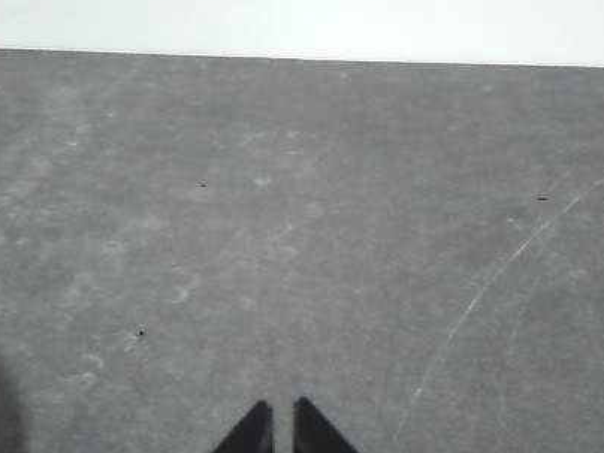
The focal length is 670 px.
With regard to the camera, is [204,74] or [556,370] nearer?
[556,370]

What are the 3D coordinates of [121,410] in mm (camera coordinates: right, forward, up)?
(-77, 282, -79)

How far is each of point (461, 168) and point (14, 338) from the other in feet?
1.07

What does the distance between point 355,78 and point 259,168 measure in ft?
0.71

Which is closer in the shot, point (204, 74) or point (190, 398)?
point (190, 398)

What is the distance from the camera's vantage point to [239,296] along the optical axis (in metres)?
0.35

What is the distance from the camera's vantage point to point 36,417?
10.90 inches

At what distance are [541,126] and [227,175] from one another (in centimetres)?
27.1

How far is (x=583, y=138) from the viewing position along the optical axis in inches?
21.71

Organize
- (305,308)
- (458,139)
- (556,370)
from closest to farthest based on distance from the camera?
(556,370) → (305,308) → (458,139)

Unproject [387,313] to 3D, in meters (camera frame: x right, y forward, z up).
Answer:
(0.044, 0.347, -0.045)

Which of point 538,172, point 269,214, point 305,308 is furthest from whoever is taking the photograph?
point 538,172

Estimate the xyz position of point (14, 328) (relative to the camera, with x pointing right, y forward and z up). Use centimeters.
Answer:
(-14.2, 32.6, -5.0)

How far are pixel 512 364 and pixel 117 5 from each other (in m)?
0.56

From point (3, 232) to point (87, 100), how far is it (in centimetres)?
22.3

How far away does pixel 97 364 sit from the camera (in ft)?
1.01

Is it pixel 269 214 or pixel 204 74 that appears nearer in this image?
pixel 269 214

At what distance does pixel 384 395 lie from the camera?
0.29 meters

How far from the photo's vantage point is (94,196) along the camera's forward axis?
0.45 m

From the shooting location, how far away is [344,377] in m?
0.30

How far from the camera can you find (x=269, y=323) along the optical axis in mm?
337

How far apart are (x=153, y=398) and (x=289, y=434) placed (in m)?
0.06

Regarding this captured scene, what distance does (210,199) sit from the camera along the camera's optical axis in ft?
1.47
